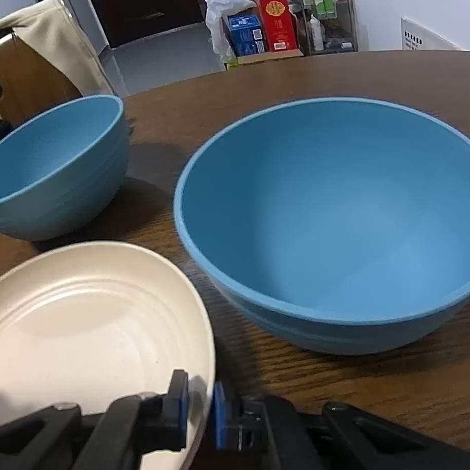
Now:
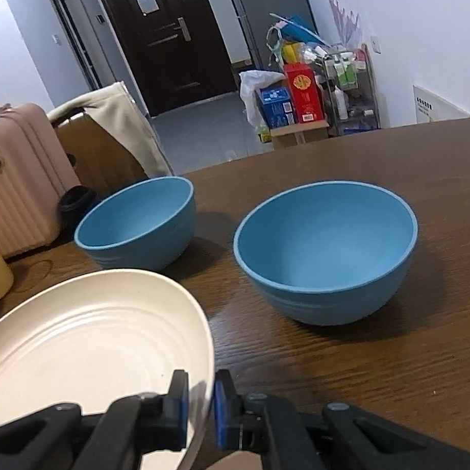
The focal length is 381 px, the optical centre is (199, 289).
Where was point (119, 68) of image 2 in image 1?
[78, 0]
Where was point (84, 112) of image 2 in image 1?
[13, 32]
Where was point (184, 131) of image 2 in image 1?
[146, 62]
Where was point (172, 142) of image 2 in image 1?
[132, 73]
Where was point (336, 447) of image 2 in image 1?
on the gripper
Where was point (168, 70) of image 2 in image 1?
[130, 1]
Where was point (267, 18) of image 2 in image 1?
out of view
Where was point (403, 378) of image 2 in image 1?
[457, 443]
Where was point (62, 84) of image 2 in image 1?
hidden
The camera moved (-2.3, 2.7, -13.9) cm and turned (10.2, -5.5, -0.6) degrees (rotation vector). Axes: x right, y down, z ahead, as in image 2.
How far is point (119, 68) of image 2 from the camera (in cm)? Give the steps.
Same point in image 1: (78, 0)
Lens distortion: too large to triangulate
Depth ≈ 401.8 cm
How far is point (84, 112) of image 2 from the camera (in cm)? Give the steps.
Same point in image 1: (13, 32)
Lens distortion: too large to triangulate
Depth ≈ 73.9 cm
